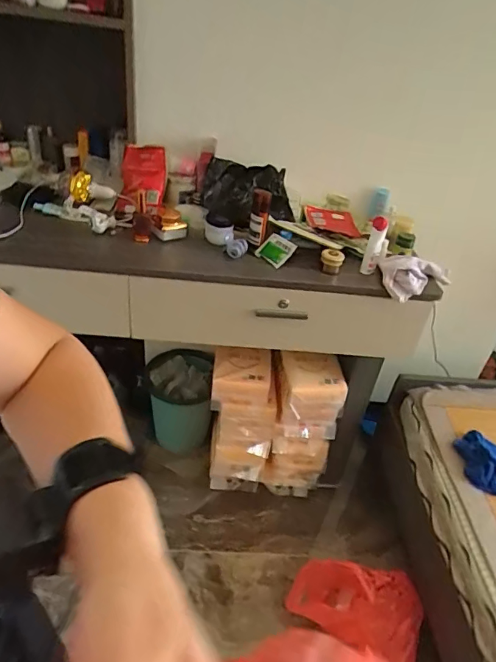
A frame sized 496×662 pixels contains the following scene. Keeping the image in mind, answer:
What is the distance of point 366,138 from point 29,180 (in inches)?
34.75

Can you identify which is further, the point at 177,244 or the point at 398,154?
the point at 177,244

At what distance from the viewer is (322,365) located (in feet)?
4.12

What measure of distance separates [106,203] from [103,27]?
37.3 centimetres

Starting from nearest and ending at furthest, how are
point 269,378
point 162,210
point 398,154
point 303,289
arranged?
point 398,154 < point 303,289 < point 162,210 < point 269,378

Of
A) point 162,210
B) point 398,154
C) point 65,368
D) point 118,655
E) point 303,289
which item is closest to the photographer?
point 118,655

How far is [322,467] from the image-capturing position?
1.39 meters

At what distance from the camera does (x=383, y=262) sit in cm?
107.1

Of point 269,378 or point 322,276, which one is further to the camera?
point 269,378

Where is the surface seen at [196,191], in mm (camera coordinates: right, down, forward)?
(-128, -346, 1141)

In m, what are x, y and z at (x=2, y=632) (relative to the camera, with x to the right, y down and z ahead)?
(-0.183, 0.225, 0.344)

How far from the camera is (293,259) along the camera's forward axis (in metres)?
1.07

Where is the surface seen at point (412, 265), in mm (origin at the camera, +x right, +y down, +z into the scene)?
(371, -148, 1037)

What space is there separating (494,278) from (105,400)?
142.2cm

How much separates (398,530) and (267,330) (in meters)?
1.08

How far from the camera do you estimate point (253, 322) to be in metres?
1.04

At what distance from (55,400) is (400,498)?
1672mm

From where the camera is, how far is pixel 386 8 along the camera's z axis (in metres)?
0.36

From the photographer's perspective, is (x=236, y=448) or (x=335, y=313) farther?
(x=236, y=448)

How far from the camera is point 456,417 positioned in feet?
4.16

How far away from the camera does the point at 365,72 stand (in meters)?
0.57

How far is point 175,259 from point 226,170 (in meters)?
0.26

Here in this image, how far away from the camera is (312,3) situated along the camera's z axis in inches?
20.05
